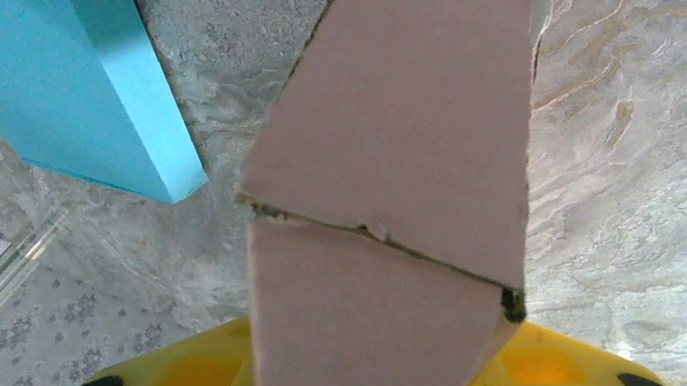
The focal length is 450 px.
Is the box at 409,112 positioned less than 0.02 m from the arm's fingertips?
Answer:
no
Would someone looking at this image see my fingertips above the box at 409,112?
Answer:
no
